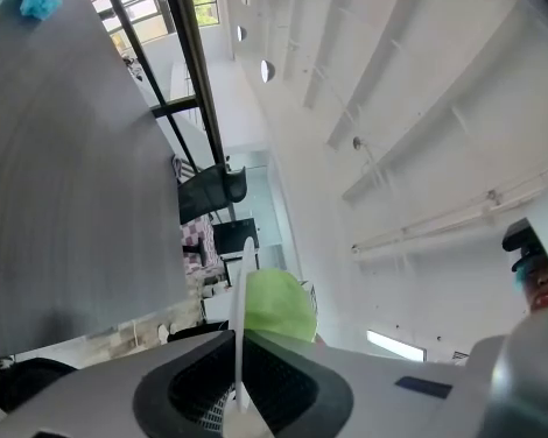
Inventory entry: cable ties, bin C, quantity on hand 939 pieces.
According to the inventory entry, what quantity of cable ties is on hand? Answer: The quantity of cable ties on hand is 939 pieces.
Quick sanity check: the spot at column 339, row 323 more than 700 centimetres out from the camera? Write 1 for yes and 0 for no. Answer: 0
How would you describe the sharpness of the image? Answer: Somewhat soft and blurry.
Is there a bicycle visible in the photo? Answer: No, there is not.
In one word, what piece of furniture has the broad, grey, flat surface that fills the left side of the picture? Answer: Table
